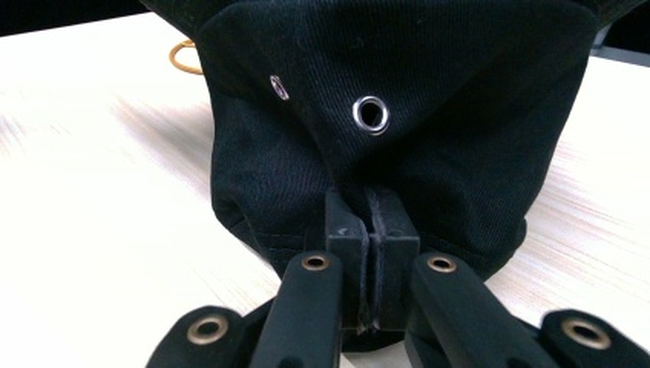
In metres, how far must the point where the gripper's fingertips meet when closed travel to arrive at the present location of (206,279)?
0.092

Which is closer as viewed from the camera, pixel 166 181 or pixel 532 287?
pixel 532 287

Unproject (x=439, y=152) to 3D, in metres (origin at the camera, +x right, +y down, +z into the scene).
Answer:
(0.033, -0.009, 0.095)

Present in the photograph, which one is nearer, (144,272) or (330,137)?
(330,137)

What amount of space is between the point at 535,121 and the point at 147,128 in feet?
0.894

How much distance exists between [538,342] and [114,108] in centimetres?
34.8

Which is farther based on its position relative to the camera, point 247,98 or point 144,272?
point 144,272

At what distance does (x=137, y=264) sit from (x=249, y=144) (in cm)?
10.1

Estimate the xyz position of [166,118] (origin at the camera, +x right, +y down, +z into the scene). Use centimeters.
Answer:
(-13.5, -5.6, 28.4)

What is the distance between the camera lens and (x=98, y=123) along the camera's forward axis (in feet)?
0.919

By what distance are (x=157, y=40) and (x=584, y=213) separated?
507 millimetres

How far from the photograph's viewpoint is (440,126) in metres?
0.093

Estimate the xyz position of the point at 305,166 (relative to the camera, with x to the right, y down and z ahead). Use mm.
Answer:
(-6, -5, 101)

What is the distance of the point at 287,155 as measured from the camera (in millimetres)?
106

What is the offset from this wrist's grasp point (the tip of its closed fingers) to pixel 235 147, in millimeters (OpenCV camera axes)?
(-43, -20, 14)

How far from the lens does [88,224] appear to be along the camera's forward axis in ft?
0.624

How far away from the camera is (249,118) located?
122 mm

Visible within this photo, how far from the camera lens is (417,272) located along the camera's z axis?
67 millimetres

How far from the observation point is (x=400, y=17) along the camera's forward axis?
0.235 ft

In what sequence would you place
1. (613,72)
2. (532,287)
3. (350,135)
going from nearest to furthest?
(350,135)
(532,287)
(613,72)

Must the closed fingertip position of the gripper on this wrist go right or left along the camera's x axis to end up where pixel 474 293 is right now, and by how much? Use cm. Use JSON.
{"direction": "right", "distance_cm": 1.8}

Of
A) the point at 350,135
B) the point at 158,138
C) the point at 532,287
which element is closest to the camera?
the point at 350,135

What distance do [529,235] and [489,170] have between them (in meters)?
0.111

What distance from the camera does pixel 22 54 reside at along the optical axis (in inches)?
16.15

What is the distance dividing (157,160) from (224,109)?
0.417 ft

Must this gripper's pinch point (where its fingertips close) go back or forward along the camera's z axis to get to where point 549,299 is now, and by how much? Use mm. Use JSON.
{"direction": "forward", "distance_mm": 40}

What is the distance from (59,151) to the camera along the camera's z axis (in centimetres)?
24.8
